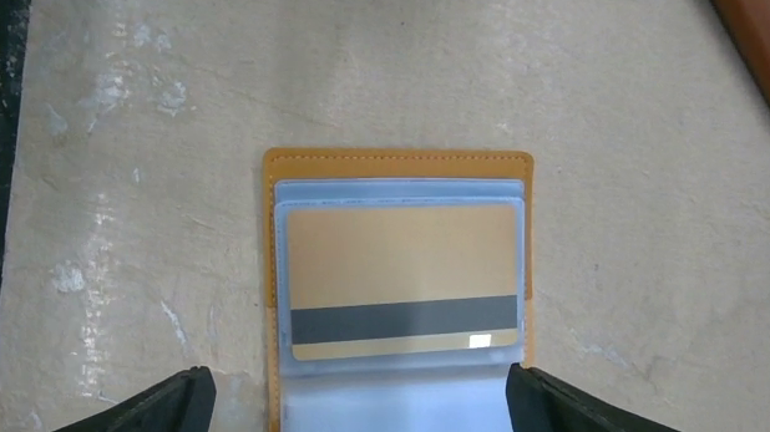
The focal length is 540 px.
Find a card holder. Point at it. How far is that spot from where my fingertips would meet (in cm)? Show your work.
Where the fingertips would meet: at (358, 389), depth ≈ 14.6 cm
Card holder: at (399, 324), depth ≈ 20.1 cm
Ahead = object depth - fingertip depth = 20.1 - 14.6 = 5.5 cm
Right of the fingertips ≈ 1.4 cm
Down from the fingertips ≈ -1.1 cm
Straight-line distance = sqrt(ahead^2 + right^2 + down^2) = sqrt(5.5^2 + 1.4^2 + (-1.1)^2) = 5.8 cm
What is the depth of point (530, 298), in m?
0.215
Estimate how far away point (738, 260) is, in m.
0.229
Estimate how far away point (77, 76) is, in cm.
19.5
